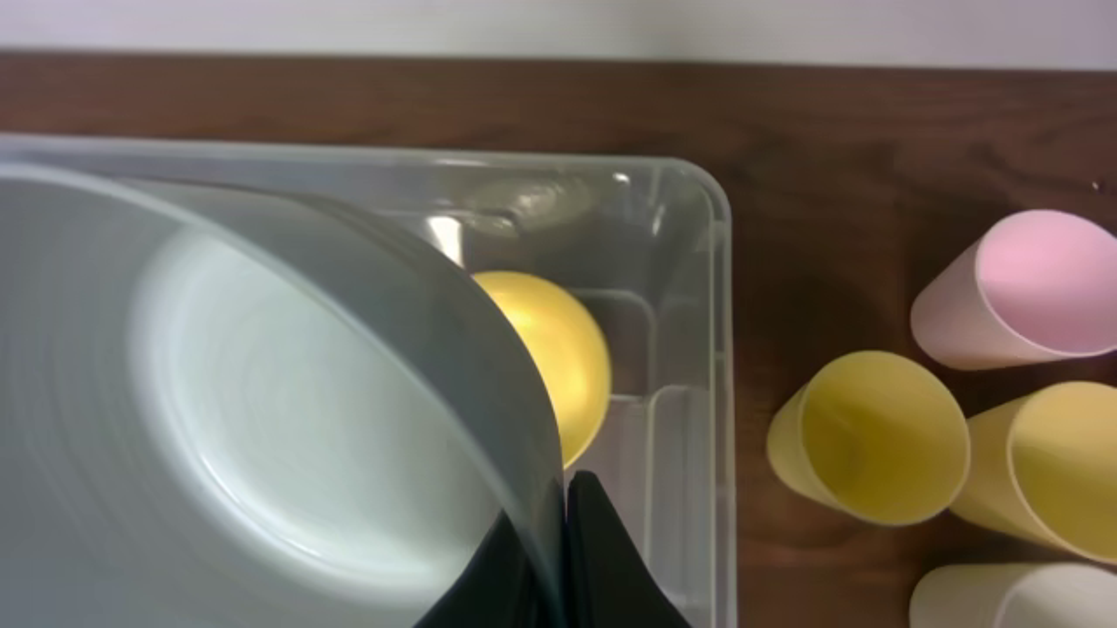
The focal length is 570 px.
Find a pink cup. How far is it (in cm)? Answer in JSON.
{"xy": [1018, 306], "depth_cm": 31.0}
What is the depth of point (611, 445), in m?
0.342
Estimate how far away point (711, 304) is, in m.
0.237
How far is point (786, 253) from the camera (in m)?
0.376
